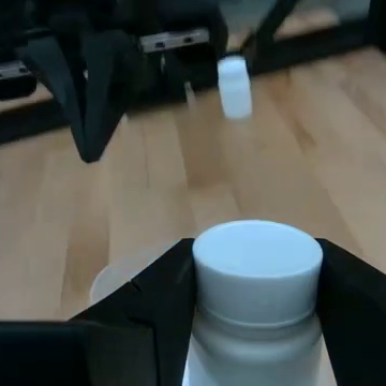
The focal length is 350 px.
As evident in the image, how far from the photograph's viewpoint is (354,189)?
0.35 metres

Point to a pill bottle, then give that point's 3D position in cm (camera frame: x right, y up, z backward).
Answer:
(256, 283), at (1.6, -2.2, -8.4)

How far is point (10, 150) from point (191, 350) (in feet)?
1.75

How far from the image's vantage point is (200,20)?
0.725 feet

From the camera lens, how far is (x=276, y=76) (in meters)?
0.53

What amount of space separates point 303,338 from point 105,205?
1.148 feet

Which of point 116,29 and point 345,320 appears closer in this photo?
point 345,320

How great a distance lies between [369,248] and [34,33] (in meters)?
0.31

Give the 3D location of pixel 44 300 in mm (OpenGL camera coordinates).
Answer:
(-142, -104, -339)

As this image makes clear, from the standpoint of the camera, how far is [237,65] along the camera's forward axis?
0.43m

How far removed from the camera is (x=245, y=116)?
476 mm

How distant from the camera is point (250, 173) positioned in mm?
399

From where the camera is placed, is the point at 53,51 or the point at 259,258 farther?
the point at 53,51

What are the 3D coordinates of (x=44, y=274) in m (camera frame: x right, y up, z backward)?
(-0.152, -0.083, -0.362)

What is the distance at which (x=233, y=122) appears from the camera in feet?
1.55

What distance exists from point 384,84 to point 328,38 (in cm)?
13.5

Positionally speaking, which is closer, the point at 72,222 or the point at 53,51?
the point at 53,51

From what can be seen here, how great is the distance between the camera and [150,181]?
0.42 m
